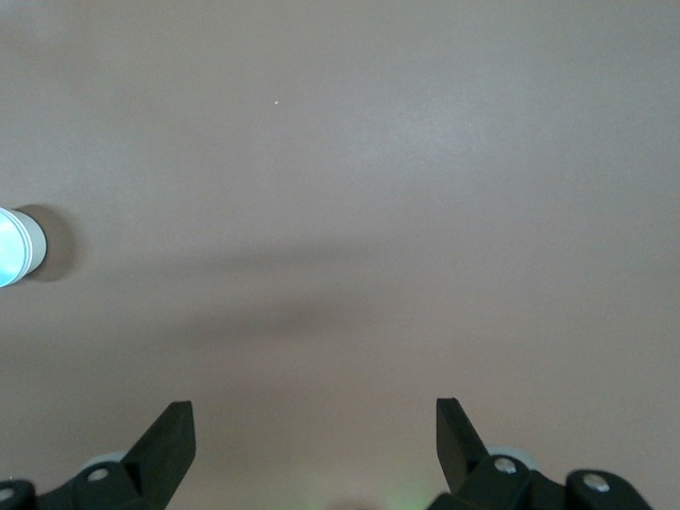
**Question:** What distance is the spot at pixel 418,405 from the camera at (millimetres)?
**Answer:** 657

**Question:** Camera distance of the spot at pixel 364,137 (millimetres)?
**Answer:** 589

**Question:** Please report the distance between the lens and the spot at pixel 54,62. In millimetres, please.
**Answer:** 593

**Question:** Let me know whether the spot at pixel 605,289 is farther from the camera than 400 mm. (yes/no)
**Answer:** yes

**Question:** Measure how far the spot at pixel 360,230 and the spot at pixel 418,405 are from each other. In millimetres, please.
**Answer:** 297

